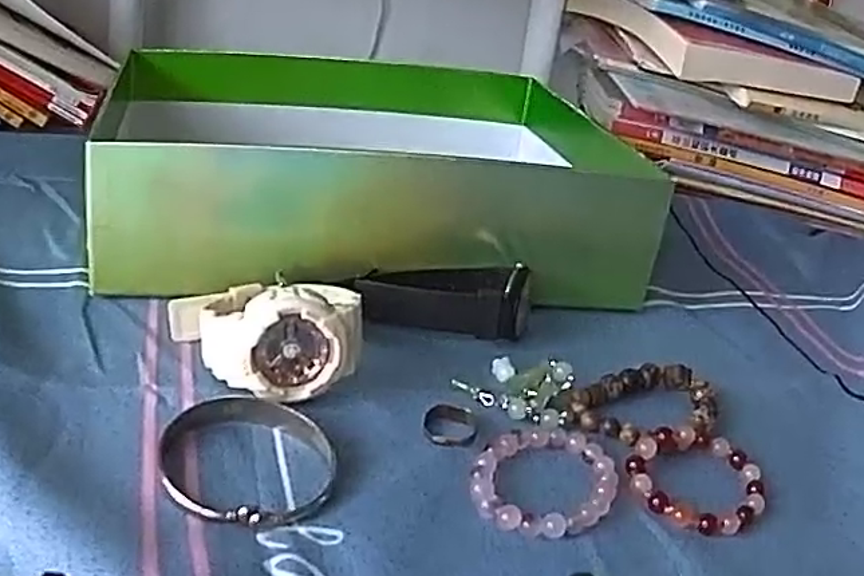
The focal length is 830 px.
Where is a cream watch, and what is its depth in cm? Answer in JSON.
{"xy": [271, 339], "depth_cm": 29.4}
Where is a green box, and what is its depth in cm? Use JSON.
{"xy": [227, 164], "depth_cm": 33.2}
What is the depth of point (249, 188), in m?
0.340
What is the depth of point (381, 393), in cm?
31.7
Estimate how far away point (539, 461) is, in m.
0.289
